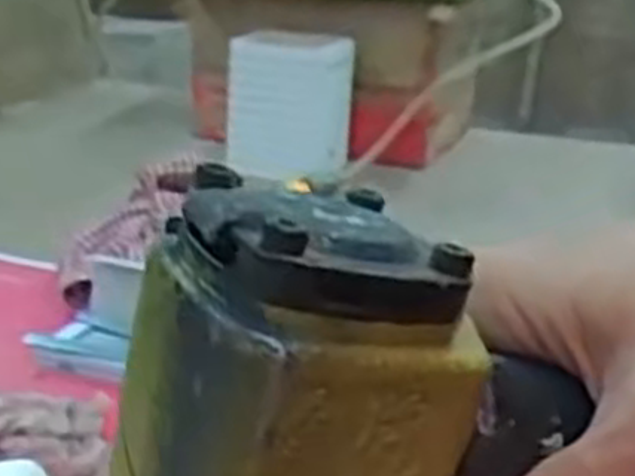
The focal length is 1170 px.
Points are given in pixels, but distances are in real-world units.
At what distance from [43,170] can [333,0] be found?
0.40 metres

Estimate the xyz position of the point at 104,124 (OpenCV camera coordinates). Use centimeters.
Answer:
(-27.2, -14.5, 149.0)

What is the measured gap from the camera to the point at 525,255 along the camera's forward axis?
272 millimetres

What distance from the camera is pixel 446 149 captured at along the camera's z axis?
150.9 cm

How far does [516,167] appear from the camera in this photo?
57.70 inches

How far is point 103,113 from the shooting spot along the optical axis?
5.031 ft

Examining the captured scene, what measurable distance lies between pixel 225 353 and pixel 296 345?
1.3 centimetres

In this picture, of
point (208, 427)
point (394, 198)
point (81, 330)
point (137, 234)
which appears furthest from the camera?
point (394, 198)

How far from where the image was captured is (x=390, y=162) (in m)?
1.36

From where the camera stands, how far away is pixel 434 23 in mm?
1315

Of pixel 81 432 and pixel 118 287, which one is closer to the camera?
pixel 81 432

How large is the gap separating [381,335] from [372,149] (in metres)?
1.10

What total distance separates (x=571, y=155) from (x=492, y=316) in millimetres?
1298

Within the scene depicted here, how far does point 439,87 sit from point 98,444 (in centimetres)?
77.5

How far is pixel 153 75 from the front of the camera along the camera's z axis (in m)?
2.79

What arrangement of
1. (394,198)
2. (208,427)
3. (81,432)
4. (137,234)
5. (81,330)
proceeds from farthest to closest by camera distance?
(394,198)
(137,234)
(81,330)
(81,432)
(208,427)

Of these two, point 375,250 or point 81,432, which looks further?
point 81,432

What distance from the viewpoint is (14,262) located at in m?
1.00

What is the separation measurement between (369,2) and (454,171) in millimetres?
230

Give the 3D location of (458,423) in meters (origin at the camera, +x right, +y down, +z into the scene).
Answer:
(0.027, 0.036, 0.226)

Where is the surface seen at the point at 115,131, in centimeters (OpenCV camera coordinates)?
(-25.6, -13.5, 147.6)

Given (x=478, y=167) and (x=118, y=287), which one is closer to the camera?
(x=118, y=287)

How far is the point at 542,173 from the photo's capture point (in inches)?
57.97
